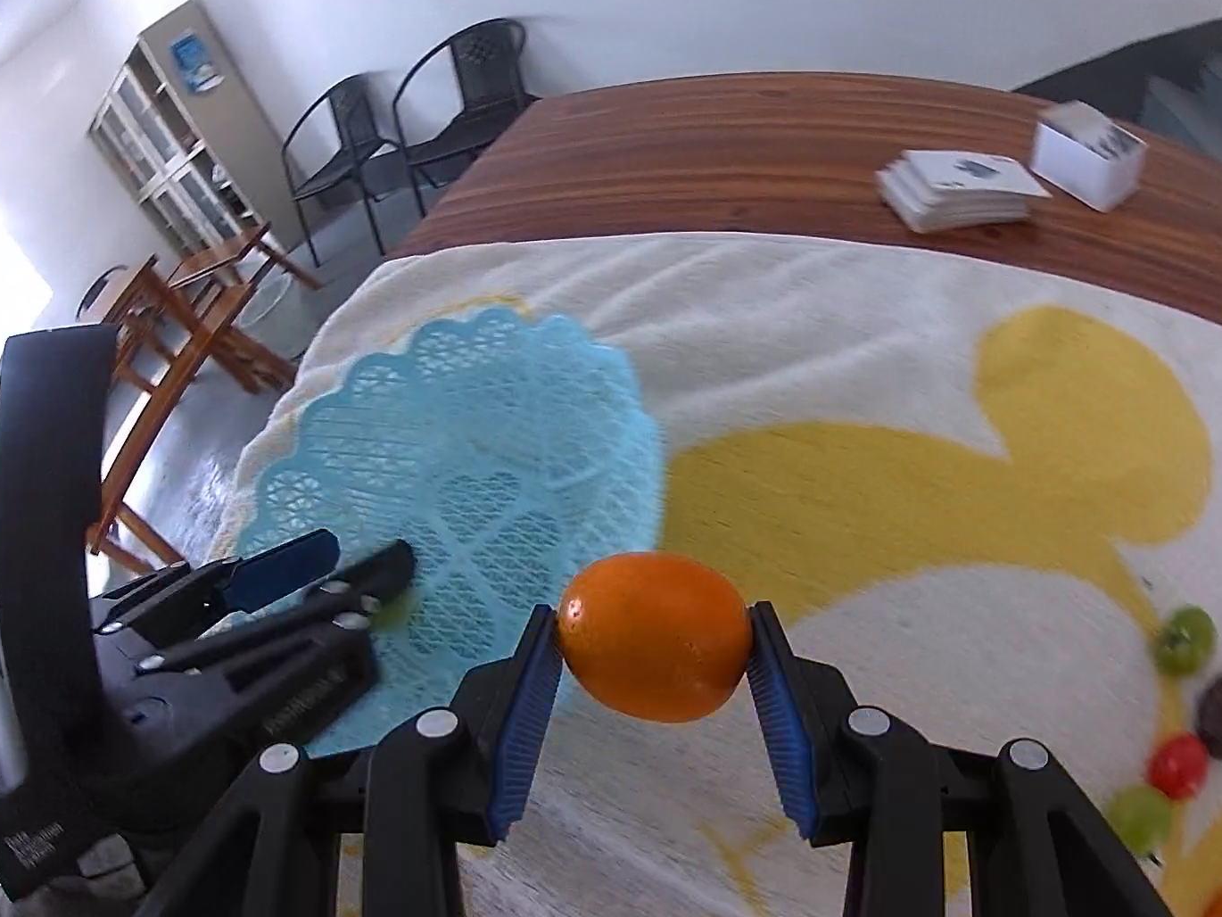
The white box is at a depth of 27 centimetres.
The 3D distance between the orange @ (656, 631) and the white box @ (1071, 152) comes to 46 centimetres.
The orange @ (656, 631) measures 4 centimetres across.
The orange @ (656, 631) sits 10 centimetres from the camera.
